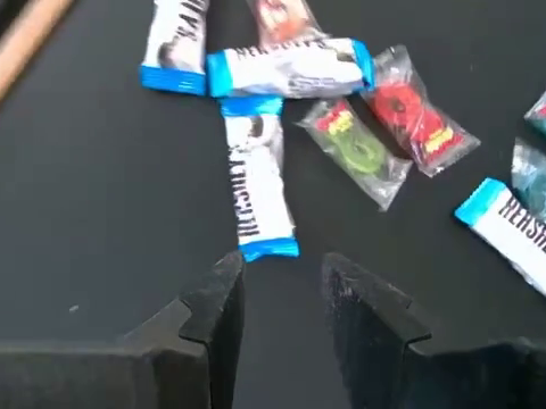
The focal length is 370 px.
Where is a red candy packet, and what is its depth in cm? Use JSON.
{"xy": [437, 142], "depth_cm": 22.0}
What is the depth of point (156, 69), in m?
0.20
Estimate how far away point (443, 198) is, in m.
0.23
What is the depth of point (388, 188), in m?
0.22
